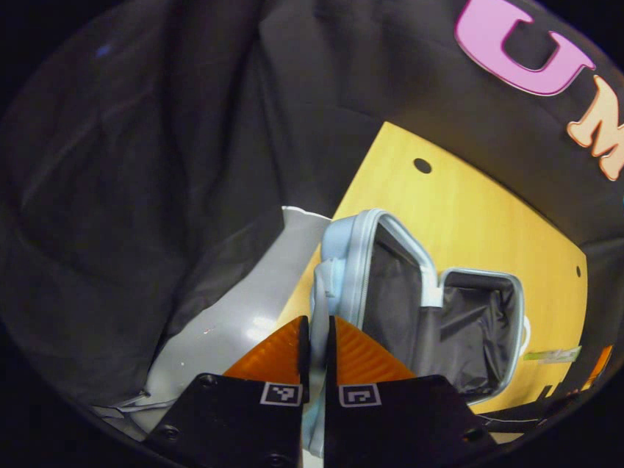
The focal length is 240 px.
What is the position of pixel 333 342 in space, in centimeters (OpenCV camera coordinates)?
(1.0, 6.2, 10.6)

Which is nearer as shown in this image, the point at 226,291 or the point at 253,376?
the point at 253,376

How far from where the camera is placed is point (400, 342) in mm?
285

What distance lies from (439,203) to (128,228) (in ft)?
2.262

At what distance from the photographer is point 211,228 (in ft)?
2.430

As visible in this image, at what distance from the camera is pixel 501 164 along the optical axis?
0.493m

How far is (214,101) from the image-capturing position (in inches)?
16.86

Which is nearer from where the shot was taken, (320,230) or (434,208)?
(434,208)

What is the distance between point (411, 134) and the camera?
0.574 m

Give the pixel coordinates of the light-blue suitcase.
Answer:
(441, 311)

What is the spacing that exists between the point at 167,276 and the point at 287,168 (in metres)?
0.632

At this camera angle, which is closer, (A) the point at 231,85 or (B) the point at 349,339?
(B) the point at 349,339

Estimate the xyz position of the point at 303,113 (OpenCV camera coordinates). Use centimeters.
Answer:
(-3.1, -41.4, 62.7)

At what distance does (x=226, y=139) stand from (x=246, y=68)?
0.746 feet

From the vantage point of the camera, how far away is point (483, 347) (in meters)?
0.319

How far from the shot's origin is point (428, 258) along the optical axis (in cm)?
31.7

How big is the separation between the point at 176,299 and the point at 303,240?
661mm

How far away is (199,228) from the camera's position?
2.248 ft
